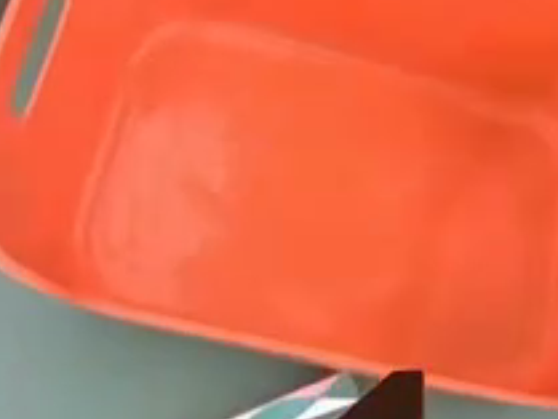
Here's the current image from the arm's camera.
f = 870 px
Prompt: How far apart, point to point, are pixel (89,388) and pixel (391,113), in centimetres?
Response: 14.7

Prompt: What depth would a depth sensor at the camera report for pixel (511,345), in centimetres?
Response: 30.8

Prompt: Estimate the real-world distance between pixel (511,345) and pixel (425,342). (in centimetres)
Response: 3.3

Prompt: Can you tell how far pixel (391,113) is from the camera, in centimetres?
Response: 33.4

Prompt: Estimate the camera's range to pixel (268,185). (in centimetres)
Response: 31.9

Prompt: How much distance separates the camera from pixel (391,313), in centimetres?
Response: 30.8

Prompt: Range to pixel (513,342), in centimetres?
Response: 30.8

